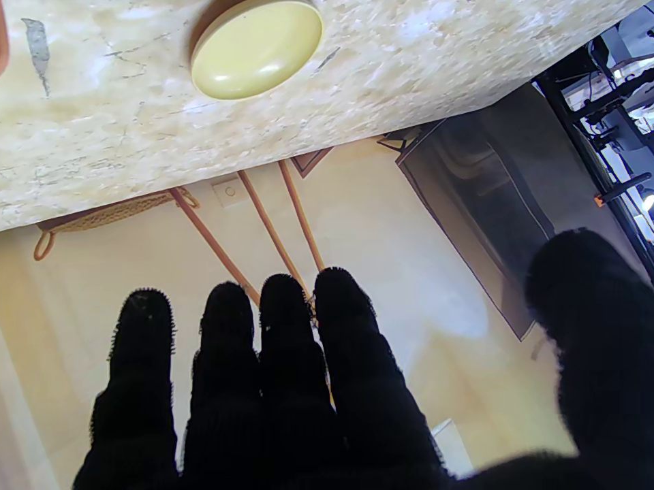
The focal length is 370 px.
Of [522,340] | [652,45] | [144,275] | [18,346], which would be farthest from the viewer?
[652,45]

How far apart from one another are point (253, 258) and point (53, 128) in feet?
0.94

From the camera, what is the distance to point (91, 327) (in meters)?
0.39

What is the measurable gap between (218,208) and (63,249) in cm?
18.6

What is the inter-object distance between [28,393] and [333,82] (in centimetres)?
42.6

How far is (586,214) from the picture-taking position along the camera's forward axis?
833mm

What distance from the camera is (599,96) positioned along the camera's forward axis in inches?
44.75

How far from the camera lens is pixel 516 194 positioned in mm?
835

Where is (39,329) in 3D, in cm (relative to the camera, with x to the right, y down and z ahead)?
(-28.5, 8.4, 36.5)

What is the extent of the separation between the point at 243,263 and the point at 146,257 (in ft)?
0.39

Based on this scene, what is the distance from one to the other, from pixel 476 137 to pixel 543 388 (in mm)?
527

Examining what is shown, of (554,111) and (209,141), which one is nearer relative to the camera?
(209,141)

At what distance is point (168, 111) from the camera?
30.9 cm

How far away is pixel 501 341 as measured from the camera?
2.068ft

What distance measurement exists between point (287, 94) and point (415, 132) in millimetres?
439

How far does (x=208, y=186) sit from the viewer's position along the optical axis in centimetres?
52.2

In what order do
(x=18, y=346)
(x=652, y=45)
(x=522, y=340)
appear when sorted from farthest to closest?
(x=652, y=45), (x=522, y=340), (x=18, y=346)

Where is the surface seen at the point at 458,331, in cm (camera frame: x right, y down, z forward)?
(21.1, 13.9, 59.9)

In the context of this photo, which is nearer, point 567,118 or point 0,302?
point 0,302

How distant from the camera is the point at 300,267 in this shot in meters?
0.54

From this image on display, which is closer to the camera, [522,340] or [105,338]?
[105,338]

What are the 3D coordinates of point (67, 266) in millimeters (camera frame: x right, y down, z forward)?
(-285, 24, 405)

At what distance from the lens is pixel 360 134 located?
0.64 m
